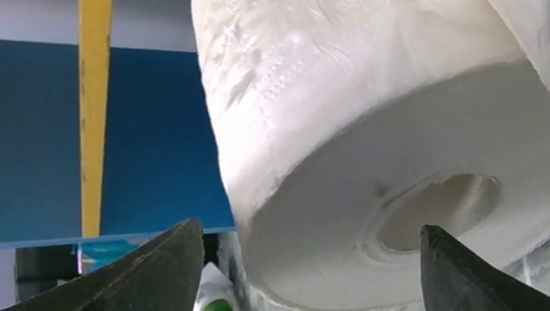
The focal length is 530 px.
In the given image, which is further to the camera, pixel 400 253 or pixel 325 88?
pixel 400 253

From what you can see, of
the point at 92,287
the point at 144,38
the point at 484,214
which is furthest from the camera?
the point at 144,38

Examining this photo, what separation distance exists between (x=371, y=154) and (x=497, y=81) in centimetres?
2.9

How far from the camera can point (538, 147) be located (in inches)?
4.75

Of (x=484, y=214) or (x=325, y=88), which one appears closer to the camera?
(x=325, y=88)

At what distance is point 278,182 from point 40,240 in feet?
1.27

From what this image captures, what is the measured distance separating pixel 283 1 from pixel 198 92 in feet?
1.42

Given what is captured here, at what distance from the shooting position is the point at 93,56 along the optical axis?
0.813 feet

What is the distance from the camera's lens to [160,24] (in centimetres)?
61.0

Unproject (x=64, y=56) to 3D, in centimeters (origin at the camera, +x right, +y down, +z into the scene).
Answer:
(-19.9, -9.5, 52.6)

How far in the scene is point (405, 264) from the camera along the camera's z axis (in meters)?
0.15

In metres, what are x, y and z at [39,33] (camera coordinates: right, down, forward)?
(-0.237, -0.124, 0.559)

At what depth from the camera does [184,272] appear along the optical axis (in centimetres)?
13.2

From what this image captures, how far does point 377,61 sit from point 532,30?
0.118ft

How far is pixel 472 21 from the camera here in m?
0.10

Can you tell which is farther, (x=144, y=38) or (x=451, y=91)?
(x=144, y=38)

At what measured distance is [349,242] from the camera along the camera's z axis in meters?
0.14

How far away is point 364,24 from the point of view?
109mm

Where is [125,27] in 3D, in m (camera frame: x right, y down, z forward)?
(-0.166, -0.143, 0.609)

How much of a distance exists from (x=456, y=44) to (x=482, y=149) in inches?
1.17

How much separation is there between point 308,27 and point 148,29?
53.0cm

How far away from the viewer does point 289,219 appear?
121mm

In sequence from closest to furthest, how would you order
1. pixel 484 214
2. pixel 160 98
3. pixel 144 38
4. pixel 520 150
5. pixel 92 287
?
pixel 92 287
pixel 520 150
pixel 484 214
pixel 160 98
pixel 144 38
